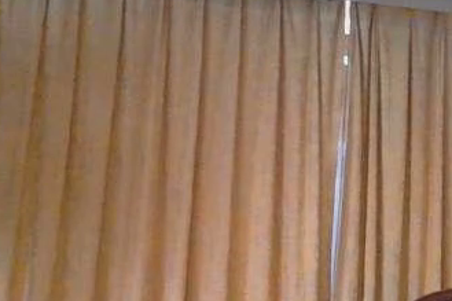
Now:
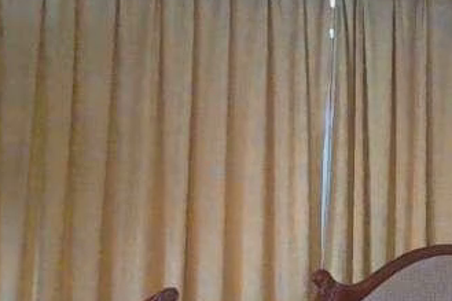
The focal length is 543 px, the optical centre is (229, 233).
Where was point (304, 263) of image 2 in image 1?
out of view
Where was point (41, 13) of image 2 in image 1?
[42, 28]
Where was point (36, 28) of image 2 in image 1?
[36, 44]
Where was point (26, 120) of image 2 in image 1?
[21, 140]
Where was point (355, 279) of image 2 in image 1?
out of view
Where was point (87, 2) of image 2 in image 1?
[90, 19]
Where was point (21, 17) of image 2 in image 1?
[20, 32]
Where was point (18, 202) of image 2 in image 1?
[8, 228]
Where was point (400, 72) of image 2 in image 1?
[416, 102]
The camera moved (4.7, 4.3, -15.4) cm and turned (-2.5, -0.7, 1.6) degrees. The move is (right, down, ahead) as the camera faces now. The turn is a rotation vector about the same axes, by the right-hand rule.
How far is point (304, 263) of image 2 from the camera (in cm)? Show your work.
Same point in image 1: out of view, so can't triangulate
Depth by eye ≈ 247.3 cm
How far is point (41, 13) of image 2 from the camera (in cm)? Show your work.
Same point in image 1: (42, 28)
Lens distortion: small
Corrected for the turn = (42, 28) rotated by (2.5, 0.7, -1.6) degrees = (40, 7)
Disparity in y = 7 − 13 = -6 px, too small to triangulate
Depth by eye ≈ 240.1 cm
